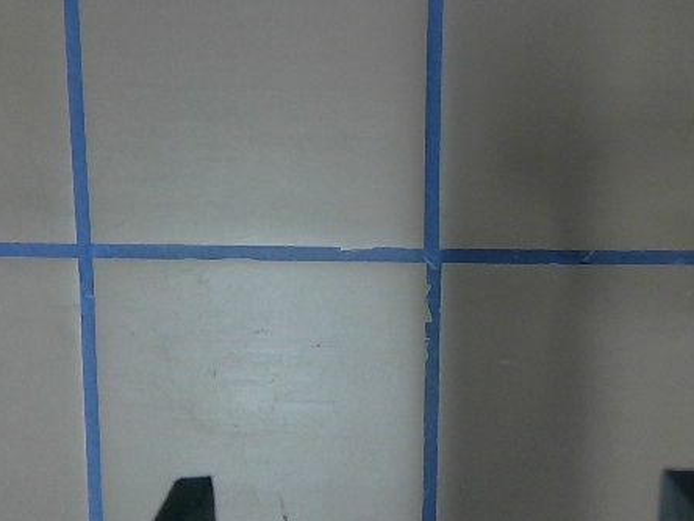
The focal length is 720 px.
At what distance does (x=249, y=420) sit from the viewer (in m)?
0.520

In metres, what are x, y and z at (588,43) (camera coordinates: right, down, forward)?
(0.156, -0.141, 0.458)

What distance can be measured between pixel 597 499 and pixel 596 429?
52 millimetres

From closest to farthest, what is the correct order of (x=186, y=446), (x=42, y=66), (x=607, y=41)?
(x=607, y=41) → (x=42, y=66) → (x=186, y=446)

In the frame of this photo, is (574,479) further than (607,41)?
Yes

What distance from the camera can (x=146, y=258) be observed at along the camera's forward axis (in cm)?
50.6

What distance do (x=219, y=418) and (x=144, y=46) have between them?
26.0 centimetres

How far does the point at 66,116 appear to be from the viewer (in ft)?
1.615

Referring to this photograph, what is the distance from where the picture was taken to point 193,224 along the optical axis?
0.499m

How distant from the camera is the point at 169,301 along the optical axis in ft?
1.672

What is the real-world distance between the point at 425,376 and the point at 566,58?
233 mm

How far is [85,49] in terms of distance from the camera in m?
0.483

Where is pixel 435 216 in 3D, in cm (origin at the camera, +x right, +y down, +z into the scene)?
(5.9, -3.0, 48.5)

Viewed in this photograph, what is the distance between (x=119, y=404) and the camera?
526mm

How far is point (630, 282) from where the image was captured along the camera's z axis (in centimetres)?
48.2

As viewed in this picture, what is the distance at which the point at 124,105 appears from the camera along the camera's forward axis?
0.488 m

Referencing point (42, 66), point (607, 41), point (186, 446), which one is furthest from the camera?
point (186, 446)

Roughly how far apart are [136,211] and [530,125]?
27.2 centimetres

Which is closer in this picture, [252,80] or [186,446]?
[252,80]

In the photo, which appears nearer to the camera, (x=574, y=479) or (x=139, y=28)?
(x=139, y=28)

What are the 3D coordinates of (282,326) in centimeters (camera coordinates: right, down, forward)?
(-4.5, 4.5, 50.7)

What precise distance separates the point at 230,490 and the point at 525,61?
36.1 cm

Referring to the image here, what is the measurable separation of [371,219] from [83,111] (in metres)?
0.207
